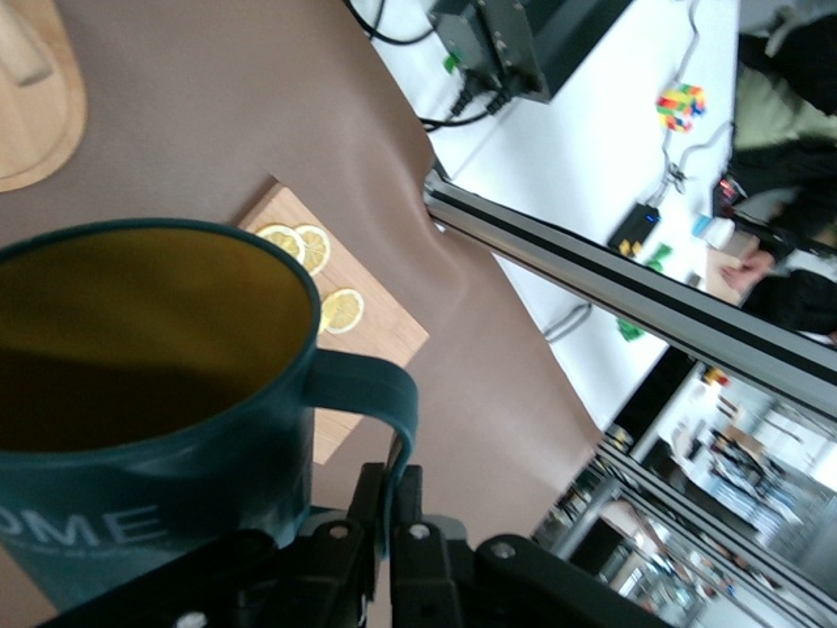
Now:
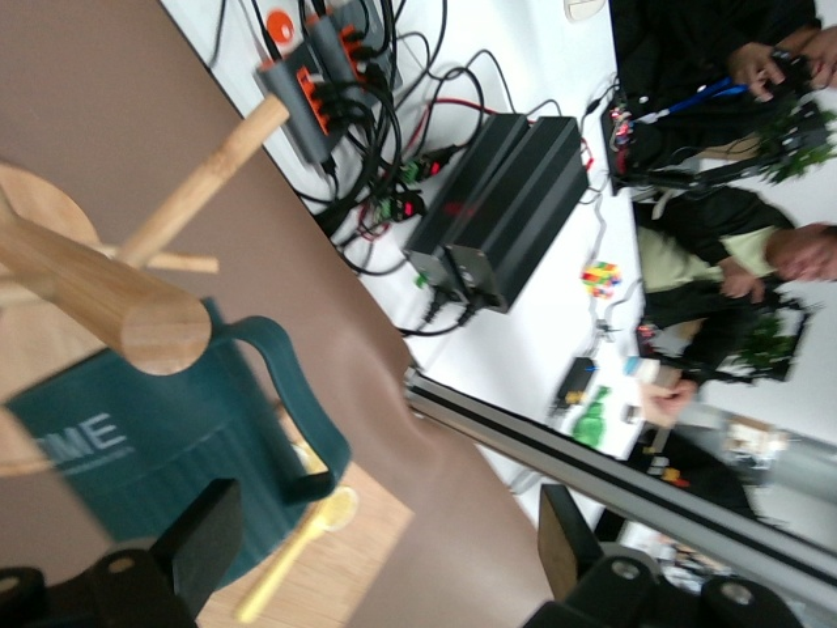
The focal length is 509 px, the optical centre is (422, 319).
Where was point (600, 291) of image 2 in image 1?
[678, 121]
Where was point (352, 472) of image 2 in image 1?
[359, 275]
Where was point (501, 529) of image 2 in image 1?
[529, 375]
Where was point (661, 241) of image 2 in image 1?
[768, 85]
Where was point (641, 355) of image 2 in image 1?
[716, 214]
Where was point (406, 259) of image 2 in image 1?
[432, 29]
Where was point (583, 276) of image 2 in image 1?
[660, 102]
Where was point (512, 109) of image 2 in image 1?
out of view
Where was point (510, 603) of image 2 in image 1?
[533, 450]
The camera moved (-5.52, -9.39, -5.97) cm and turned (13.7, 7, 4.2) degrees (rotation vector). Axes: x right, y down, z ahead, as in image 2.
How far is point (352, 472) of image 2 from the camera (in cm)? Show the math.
Same point in image 1: (359, 275)
Lens distortion: small
With the camera's turn undone = (359, 275) rotated by (-13.7, -7, -4.2) degrees = (295, 405)
Parallax in y = 405 - 472 = -67 px
Pixels from centre = 405 - 319 = 86 px
Depth = (focal length * move down - pixels from centre * move ahead) / parallax = (509 * (-9.39) - 86 * (-5.97)) / (-67) = (-4779.51 - (-513.42)) / (-67) = -4266.09 / (-67) = 63.7 cm
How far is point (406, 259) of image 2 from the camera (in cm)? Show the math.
Same point in image 1: (432, 29)
Lens distortion: small
With the camera's turn undone = (432, 29) rotated by (-13.7, -7, -4.2) degrees = (356, 174)
Parallax in y = 174 - 259 = -85 px
Pixels from centre = 174 - 319 = -145 px
Depth = (focal length * move down - pixels from centre * move ahead) / parallax = (509 * (-9.39) - (-145) * (-5.97)) / (-85) = (-4779.51 - 865.65) / (-85) = -5645.16 / (-85) = 66.4 cm
